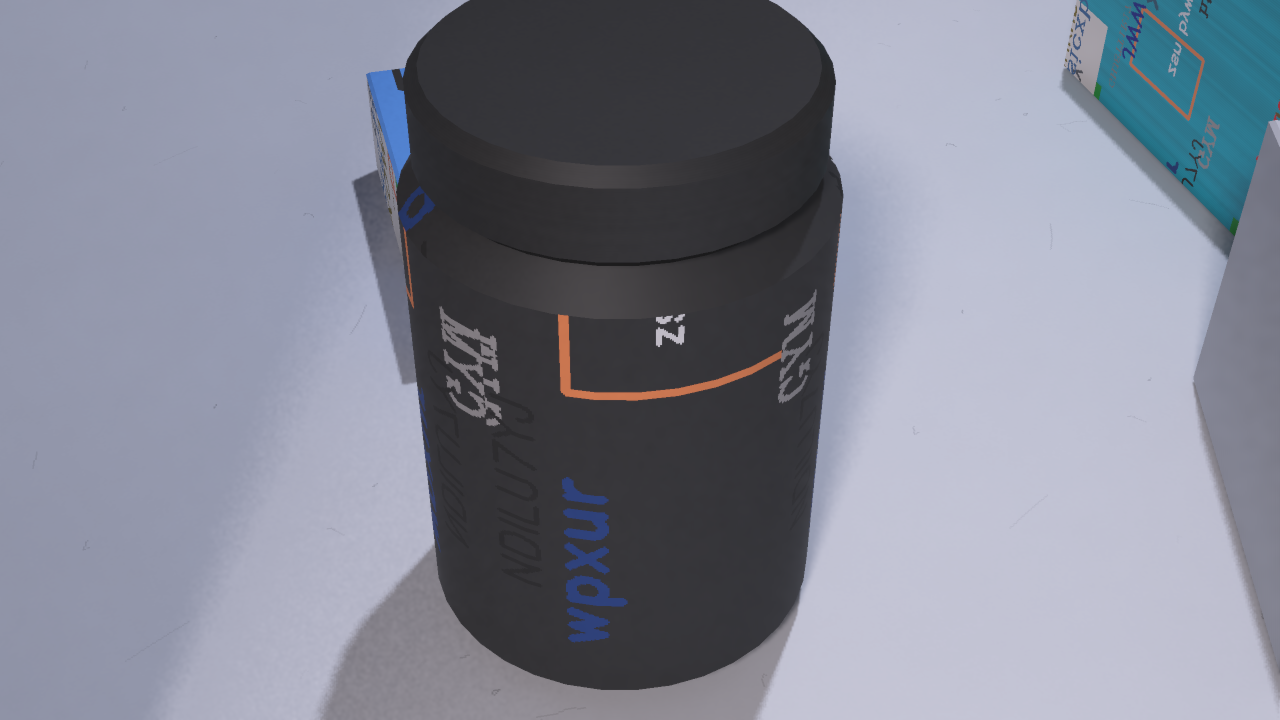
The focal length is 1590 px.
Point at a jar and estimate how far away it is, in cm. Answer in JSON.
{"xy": [620, 324], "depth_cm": 20.2}
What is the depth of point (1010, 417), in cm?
30.7
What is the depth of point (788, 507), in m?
0.241
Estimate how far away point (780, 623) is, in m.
0.258
